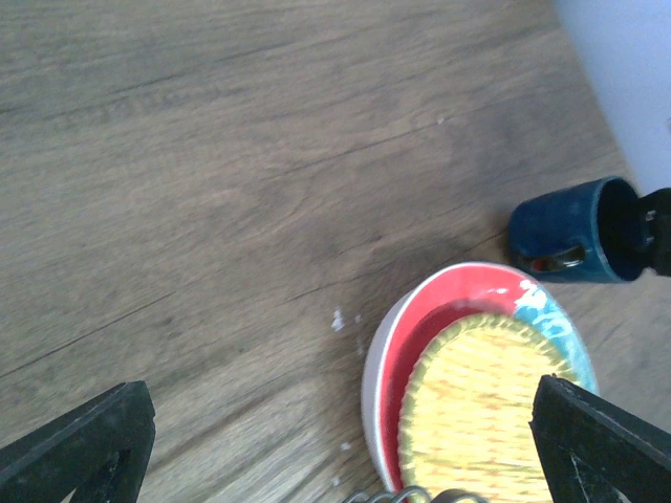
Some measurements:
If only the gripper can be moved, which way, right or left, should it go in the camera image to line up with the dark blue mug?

right

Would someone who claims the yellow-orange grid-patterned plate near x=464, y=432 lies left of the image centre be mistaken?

yes

